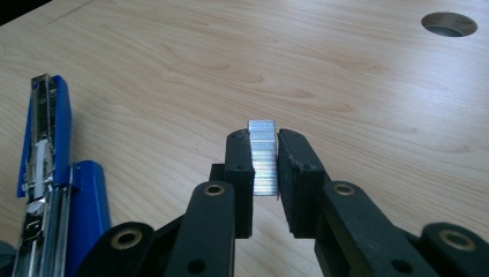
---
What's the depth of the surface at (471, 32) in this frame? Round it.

It's roughly 26 centimeters from the lens.

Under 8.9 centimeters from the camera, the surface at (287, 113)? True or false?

false

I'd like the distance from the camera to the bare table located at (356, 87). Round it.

That's 22 centimeters.

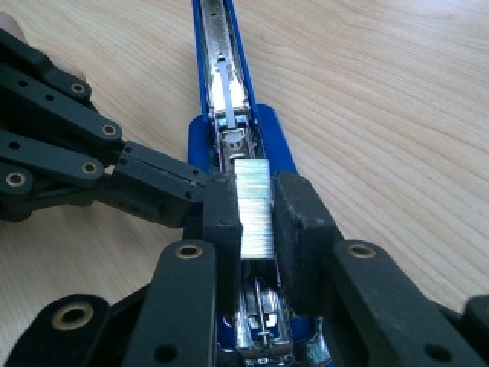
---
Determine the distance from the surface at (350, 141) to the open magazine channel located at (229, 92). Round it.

I get 7 centimeters.

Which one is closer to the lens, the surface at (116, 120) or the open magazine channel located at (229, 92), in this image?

The open magazine channel located at (229, 92), it seems.

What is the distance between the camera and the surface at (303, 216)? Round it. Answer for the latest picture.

Roughly 7 centimeters from the viewpoint.

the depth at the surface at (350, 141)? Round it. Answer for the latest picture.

It's roughly 18 centimeters from the lens.

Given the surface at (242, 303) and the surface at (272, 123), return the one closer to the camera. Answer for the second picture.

the surface at (242, 303)

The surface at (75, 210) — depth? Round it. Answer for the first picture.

That's 16 centimeters.

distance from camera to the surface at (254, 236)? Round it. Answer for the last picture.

Maybe 9 centimeters.

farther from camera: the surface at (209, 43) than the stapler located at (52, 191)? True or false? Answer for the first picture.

true

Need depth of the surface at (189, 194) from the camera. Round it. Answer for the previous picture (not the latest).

Around 18 centimeters.

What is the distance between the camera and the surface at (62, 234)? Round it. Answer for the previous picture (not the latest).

It's about 14 centimeters away.

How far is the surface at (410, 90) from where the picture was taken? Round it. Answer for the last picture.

Depth: 19 centimeters.

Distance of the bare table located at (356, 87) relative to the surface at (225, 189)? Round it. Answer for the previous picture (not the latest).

~19 centimeters

